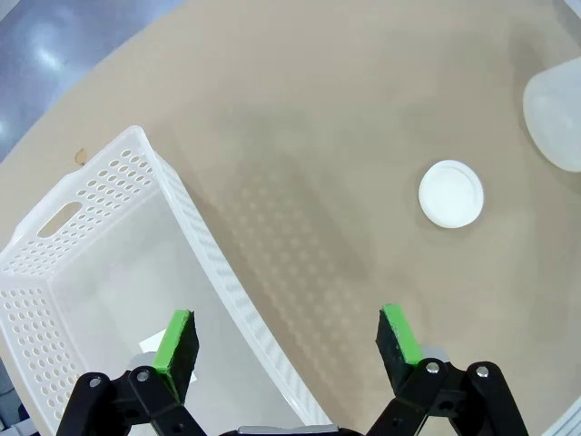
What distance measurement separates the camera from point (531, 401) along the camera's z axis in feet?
0.705

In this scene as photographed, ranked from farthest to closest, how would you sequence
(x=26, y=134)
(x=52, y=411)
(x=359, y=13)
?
1. (x=26, y=134)
2. (x=359, y=13)
3. (x=52, y=411)

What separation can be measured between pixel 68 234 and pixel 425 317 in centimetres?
30.8

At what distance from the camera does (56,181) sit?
0.949ft

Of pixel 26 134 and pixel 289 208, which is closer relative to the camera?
pixel 289 208

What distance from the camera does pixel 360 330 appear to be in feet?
0.797

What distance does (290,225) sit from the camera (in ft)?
0.850

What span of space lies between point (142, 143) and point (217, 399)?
209mm

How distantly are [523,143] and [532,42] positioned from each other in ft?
0.485

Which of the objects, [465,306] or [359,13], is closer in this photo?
[465,306]

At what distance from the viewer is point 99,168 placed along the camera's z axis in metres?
0.205

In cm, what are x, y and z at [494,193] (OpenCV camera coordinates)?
(17.9, -2.7, 24.6)

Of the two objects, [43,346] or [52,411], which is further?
[43,346]

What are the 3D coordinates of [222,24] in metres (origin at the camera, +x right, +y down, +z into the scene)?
(-0.069, -0.207, 0.294)

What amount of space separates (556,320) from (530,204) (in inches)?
4.43

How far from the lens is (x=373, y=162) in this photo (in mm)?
259

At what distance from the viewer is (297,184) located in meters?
0.263

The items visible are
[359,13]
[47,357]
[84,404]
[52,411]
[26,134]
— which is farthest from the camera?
[26,134]

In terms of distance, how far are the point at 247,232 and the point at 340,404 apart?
0.528 ft

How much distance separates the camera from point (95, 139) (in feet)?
0.952

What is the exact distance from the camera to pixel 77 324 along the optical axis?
0.867 ft

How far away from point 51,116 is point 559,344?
0.600 meters

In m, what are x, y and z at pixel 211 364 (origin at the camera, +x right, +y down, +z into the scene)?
(-0.064, 0.116, 0.249)
